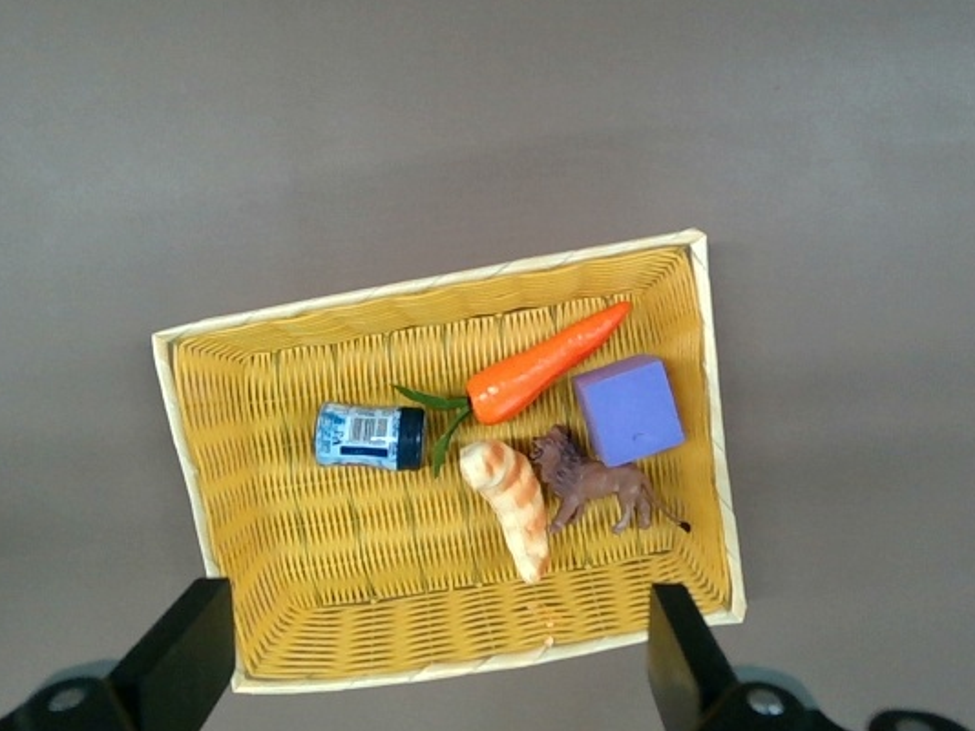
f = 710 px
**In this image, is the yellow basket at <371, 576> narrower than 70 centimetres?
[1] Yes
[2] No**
1

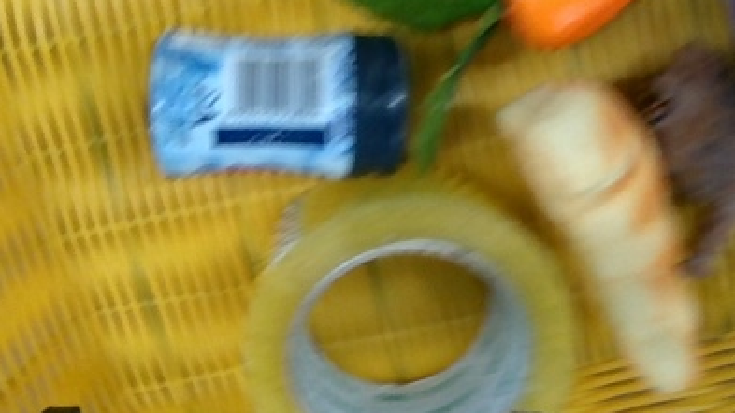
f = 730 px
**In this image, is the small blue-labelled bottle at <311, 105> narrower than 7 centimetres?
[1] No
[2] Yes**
2

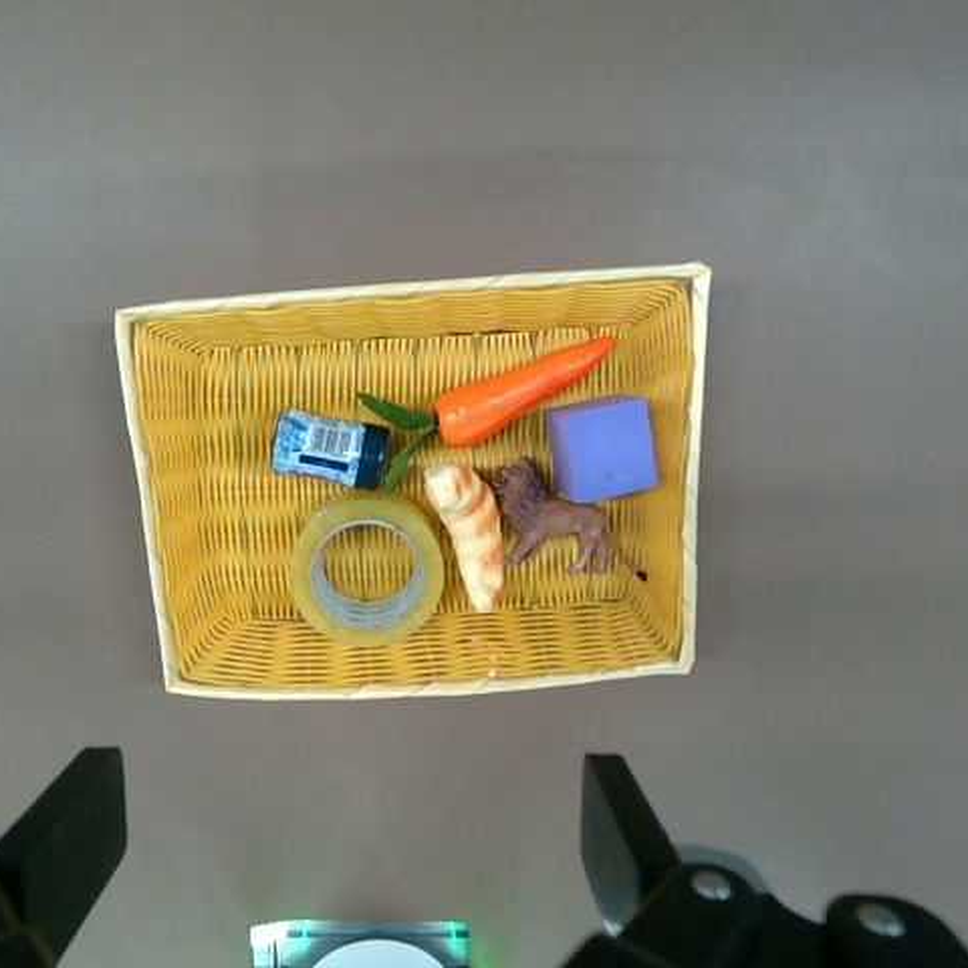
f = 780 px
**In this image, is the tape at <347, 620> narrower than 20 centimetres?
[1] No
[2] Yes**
2

